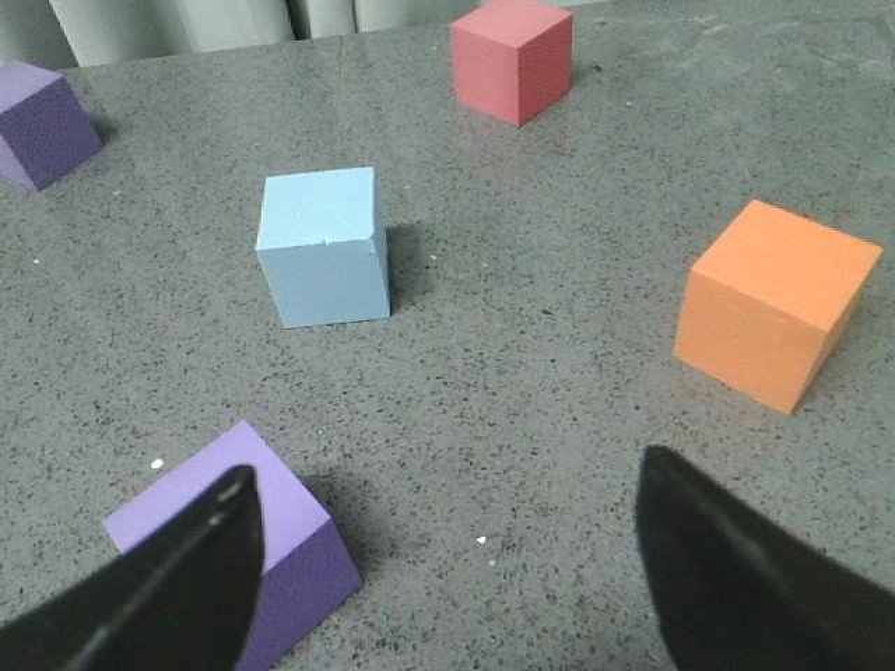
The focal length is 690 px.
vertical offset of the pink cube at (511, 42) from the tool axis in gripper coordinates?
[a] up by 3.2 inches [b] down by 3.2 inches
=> a
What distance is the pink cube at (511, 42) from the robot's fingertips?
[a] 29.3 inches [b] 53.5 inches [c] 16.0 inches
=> c
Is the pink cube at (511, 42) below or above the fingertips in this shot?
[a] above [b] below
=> a
